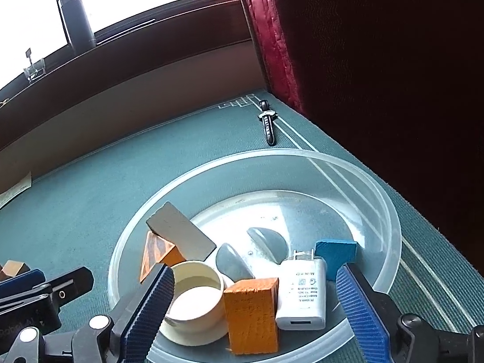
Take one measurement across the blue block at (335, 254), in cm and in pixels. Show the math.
Physical size ≈ 2.9 cm
Endpoints: (334, 280), (336, 239)
Size in the image = √((336 - 334)² + (280 - 239)²) = 41 px
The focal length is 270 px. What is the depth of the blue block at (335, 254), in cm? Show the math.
Distance = focal length × physical size / size in the image = 270 × 2.9 / 41 = 19.1 cm
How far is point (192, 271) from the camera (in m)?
0.193
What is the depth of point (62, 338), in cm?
6.2
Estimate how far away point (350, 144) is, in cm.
48.9
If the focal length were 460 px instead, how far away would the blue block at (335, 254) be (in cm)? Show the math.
Distance = focal length × physical size / size in the image = 460 × 2.9 / 41 = 32.5 cm
